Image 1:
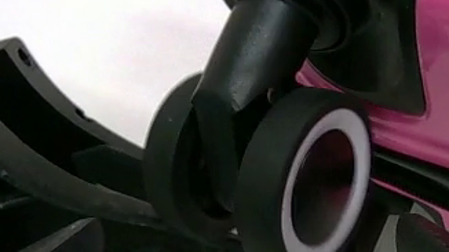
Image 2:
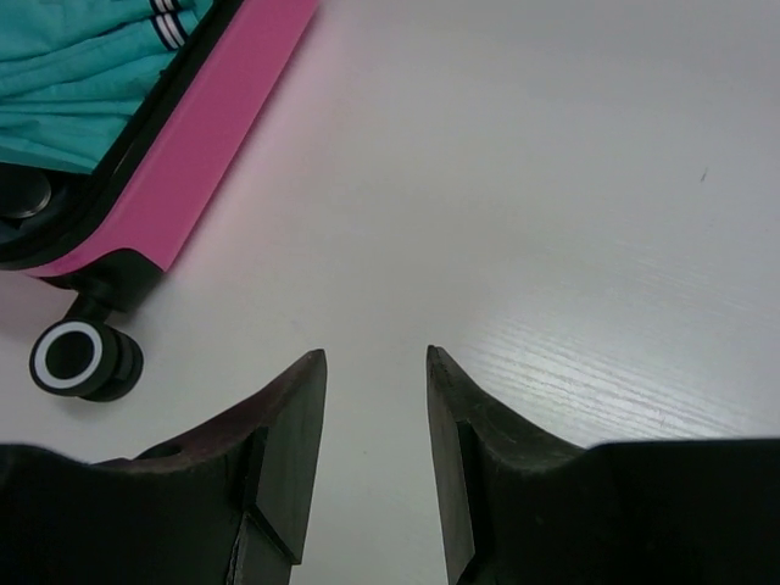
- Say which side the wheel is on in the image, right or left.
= left
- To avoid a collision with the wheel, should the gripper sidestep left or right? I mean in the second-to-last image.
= left
